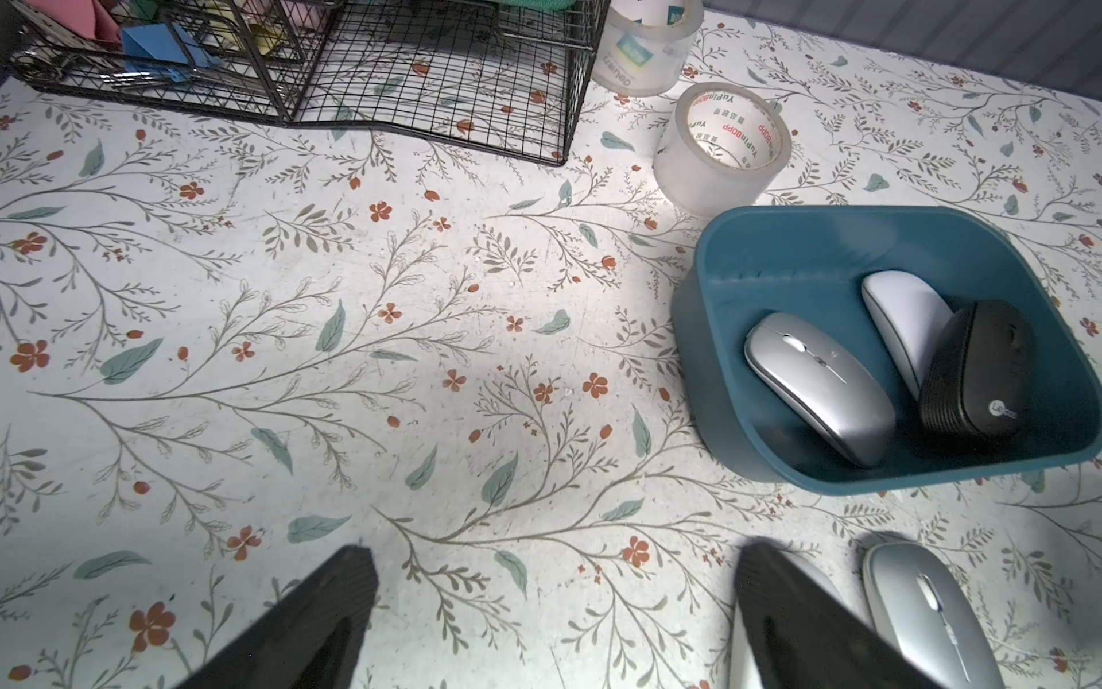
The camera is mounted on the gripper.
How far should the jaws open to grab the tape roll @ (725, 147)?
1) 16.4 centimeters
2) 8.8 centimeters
2)
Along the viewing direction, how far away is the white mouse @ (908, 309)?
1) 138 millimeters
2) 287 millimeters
2)
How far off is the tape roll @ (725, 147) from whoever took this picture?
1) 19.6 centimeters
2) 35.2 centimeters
2)
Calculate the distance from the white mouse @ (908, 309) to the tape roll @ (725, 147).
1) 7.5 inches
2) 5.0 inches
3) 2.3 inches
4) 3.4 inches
1)
